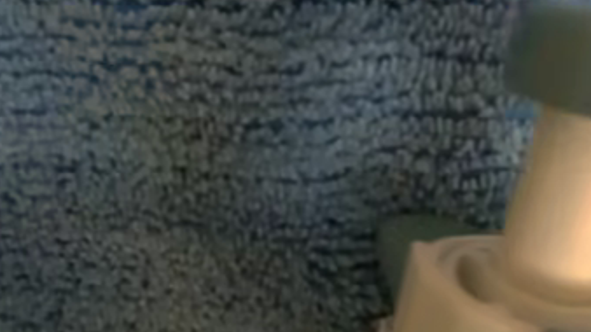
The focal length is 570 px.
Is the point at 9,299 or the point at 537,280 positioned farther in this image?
the point at 9,299

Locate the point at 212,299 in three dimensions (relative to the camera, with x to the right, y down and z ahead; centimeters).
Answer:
(-1.4, 2.2, 9.1)

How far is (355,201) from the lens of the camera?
84mm

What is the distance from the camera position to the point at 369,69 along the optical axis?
7.7cm

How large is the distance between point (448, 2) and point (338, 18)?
1.4 cm

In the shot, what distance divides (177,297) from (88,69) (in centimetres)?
3.8

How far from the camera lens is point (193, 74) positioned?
80mm

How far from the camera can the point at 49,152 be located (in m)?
0.086

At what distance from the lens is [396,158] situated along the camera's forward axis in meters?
0.081

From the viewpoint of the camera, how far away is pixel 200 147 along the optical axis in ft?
0.273

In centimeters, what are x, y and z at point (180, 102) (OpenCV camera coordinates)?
(-1.6, -0.9, 8.1)

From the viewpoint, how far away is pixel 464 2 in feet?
0.244

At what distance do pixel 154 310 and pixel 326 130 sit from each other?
0.042 meters

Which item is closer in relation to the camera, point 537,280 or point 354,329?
point 537,280

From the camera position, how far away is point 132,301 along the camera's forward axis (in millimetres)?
92

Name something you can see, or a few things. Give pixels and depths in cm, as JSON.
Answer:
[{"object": "blue cloth", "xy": [74, 103], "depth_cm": 8.2}]

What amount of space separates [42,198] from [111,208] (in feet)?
0.036
